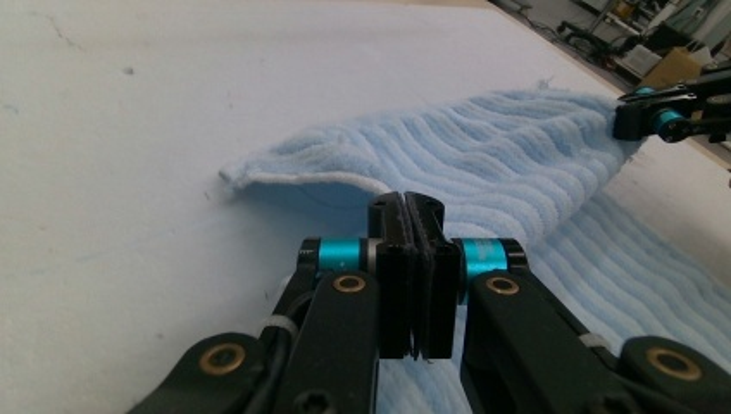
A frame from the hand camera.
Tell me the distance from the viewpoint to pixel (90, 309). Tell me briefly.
12.6 cm.
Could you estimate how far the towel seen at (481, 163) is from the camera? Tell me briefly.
20.5 cm or so.
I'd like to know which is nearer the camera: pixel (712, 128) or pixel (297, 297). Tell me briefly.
Pixel (297, 297), it seems.
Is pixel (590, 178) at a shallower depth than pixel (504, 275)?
nope
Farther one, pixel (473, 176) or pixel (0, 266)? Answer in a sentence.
Pixel (473, 176) is further.
